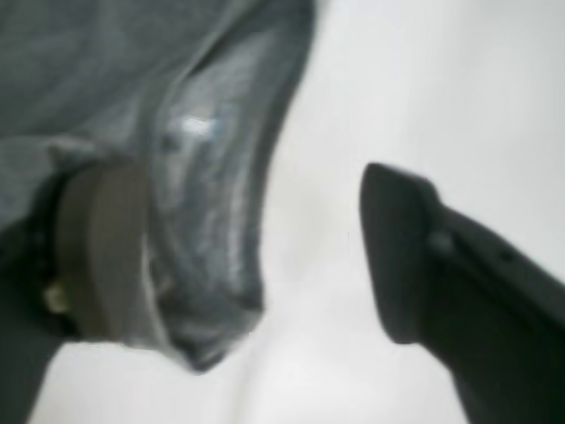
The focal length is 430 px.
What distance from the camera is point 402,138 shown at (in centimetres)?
20.4

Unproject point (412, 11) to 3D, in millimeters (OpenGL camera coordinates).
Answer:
(60, 94, -207)

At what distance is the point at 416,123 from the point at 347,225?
0.056 metres

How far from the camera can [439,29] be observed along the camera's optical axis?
20.3 centimetres

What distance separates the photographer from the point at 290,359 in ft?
0.687

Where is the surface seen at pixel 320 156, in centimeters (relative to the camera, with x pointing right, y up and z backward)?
(1.8, 2.7, -21.3)

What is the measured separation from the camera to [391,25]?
208 mm

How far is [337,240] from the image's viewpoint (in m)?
0.208

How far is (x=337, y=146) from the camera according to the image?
0.211 meters

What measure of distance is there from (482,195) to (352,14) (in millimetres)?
105

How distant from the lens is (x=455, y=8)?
203 millimetres

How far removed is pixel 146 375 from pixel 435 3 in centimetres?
23.5

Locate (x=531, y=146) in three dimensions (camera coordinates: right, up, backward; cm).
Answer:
(10.7, 2.8, -19.2)

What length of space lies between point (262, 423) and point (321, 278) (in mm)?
78

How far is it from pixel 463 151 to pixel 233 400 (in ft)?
0.532

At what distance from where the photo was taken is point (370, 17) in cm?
21.1

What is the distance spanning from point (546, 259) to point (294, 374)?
12.2 cm

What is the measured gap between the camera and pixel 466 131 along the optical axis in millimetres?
198
